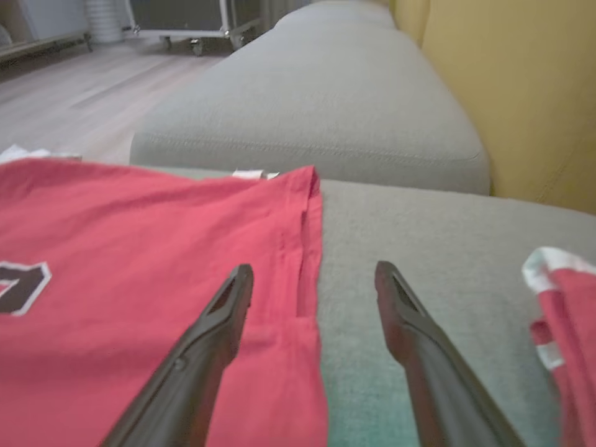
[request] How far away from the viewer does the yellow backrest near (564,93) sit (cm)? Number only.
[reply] 33.7
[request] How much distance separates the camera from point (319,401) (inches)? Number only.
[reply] 4.4
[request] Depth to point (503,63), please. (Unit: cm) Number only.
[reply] 48.0
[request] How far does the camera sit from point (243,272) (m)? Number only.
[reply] 0.101
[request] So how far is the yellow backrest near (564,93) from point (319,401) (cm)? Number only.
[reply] 43.0
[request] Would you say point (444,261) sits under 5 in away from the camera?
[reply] no
